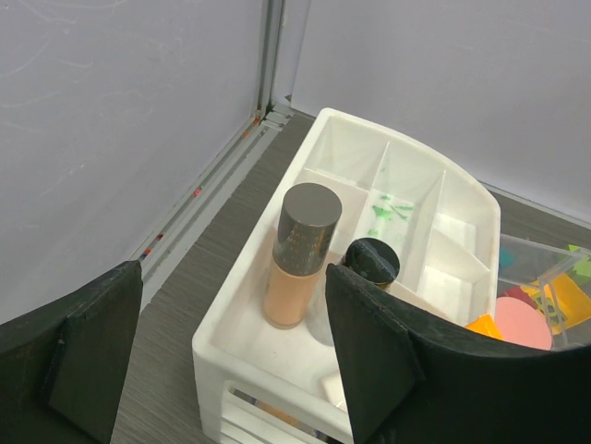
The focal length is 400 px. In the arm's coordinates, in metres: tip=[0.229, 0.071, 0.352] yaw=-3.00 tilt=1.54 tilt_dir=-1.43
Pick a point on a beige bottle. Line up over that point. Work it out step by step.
Beige bottle: pixel (311, 212)
Going straight down, the gripper lands at: (225, 350)
Gap right in the picture ≈ 0.039 m
Gap up in the picture ≈ 0.049 m
Picture right, in the arm's axes = (cos(yaw), sin(yaw)) = (cos(-3.00), sin(-3.00)) = (-0.990, -0.141)
Picture up, in the arm's axes = (-sin(yaw), cos(yaw)) = (0.141, -0.990)
Move = gap right × picture right + gap up × picture up = 0.039 × (-0.990, -0.141) + 0.049 × (0.141, -0.990) = (-0.032, -0.054) m
Target = tip + move = (0.229, 0.071) + (-0.032, -0.054) = (0.197, 0.017) m
Length of the move = √((-0.032)² + (-0.054)²) = 0.063 m
Already lined up (within 0.02 m)? 0.063 ≥ 0.02, so no
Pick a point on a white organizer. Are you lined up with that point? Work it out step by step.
White organizer: pixel (416, 203)
Going straight down, the gripper lands at: (225, 350)
Gap right in the picture ≈ 0.166 m
Gap up in the picture ≈ 0.151 m
Picture right, in the arm's axes = (cos(yaw), sin(yaw)) = (cos(-3.00), sin(-3.00)) = (-0.990, -0.141)
Picture up, in the arm's axes = (-sin(yaw), cos(yaw)) = (0.141, -0.990)
Move = gap right × picture right + gap up × picture up = 0.166 × (-0.990, -0.141) + 0.151 × (0.141, -0.990) = (-0.143, -0.173) m
Target = tip + move = (0.229, 0.071) + (-0.143, -0.173) = (0.086, -0.102) m
Length of the move = √((-0.143)² + (-0.173)²) = 0.224 m
Lined up (within 0.02 m)? 0.224 ≥ 0.02, so no
